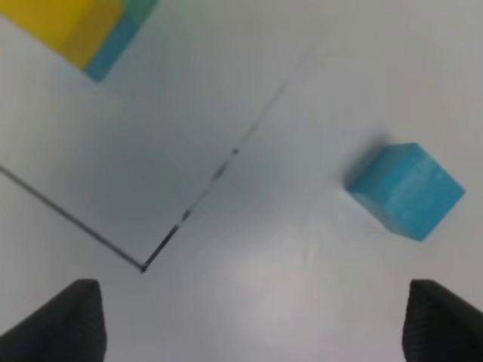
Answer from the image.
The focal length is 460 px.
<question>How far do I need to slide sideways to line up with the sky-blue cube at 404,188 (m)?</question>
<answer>Roughly 0.087 m to the right.</answer>
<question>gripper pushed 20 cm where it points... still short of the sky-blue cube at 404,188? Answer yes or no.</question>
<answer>No</answer>
